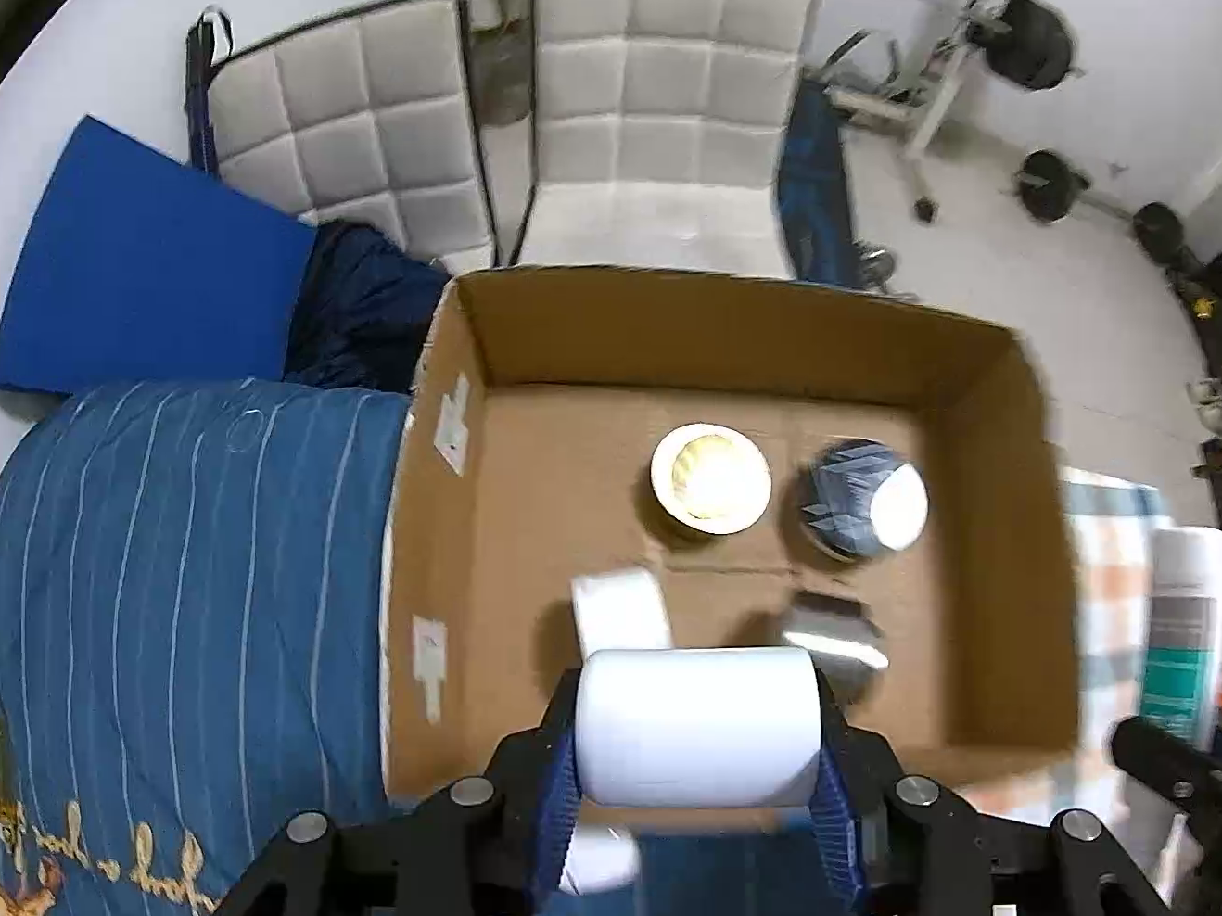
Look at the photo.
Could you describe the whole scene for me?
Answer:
An open cardboard box with several small round or cylindrical items in it sits in the middle, with a black gripper holding a white cylinder over its near edge. To the left are blue striped fabric and a flat blue panel, and pale quilted seats are behind the box. Exercise weights stand on the light floor at the upper right, and a white, grey and teal container is at the right edge.
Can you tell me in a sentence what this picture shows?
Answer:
A black gripper holds a white cylindrical object above an open cardboard box with a few small containers inside, in a room with quilted chairs and weights.
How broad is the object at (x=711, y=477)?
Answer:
0.071 meters
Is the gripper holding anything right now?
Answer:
Yes, it's holding a smooth white cylindrical object between its fingers.
